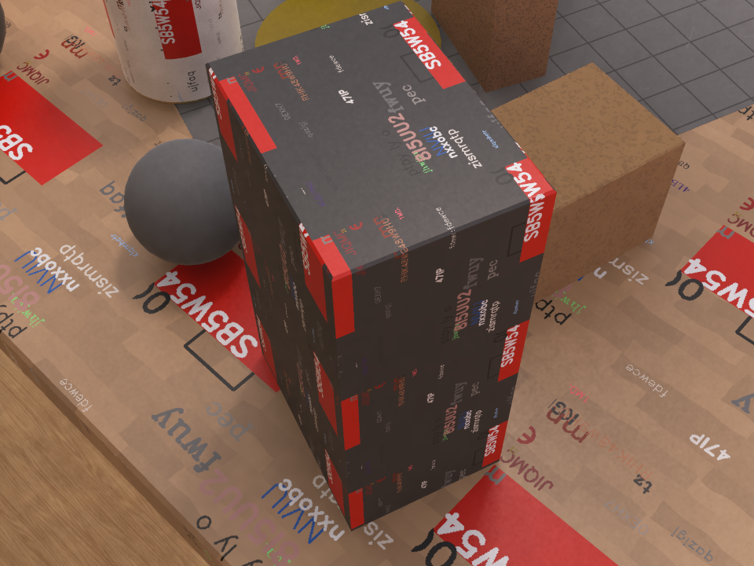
Estimate depth: the box at pixel column 382, row 251.
A: 0.244 m
B: 0.085 m
C: 0.143 m
D: 0.050 m
A
Estimate depth: the ball at pixel column 181, row 203.
A: 0.405 m
B: 0.602 m
A
Estimate depth: the spot at pixel column 746, row 33.
A: 0.542 m
B: 0.349 m
A
Estimate depth: the spot at pixel column 532, row 156.
A: 1.736 m
B: 0.831 m
C: 0.398 m
D: 0.190 m
C
